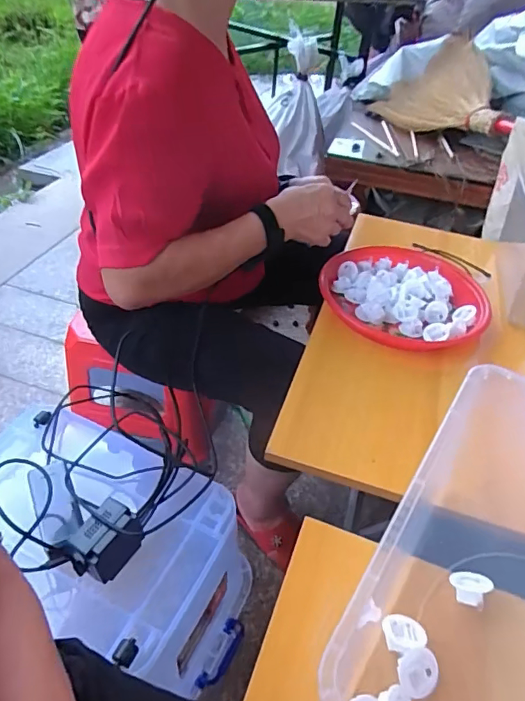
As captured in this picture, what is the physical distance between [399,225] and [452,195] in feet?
0.643

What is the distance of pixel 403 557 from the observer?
1.407 feet

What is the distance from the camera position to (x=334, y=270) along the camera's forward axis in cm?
74.2

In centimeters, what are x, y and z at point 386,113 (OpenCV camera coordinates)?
(30.9, -59.1, 121.2)

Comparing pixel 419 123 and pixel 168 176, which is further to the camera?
pixel 419 123

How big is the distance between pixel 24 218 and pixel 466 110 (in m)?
1.370

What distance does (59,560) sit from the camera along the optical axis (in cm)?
61.4

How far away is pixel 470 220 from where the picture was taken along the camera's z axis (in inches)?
39.93

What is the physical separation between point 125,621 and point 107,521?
0.391ft

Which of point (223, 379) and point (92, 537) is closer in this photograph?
point (92, 537)

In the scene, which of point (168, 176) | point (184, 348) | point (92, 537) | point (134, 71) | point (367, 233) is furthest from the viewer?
point (367, 233)

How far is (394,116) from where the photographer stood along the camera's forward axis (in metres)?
1.187

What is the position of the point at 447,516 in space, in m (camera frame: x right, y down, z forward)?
(0.177, 0.159, 0.468)

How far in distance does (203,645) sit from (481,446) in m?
0.580

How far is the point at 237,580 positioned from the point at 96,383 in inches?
17.06

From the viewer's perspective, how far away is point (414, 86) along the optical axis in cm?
121.6

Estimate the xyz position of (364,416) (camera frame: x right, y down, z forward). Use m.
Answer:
(0.118, 0.076, 0.562)

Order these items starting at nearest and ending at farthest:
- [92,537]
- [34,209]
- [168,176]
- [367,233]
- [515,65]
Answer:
[168,176]
[92,537]
[367,233]
[515,65]
[34,209]

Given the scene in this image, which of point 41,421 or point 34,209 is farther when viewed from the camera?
point 34,209

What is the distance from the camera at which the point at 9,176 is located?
2.085 m

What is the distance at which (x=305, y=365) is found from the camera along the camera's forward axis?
2.024 feet

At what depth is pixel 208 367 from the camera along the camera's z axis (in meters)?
0.684
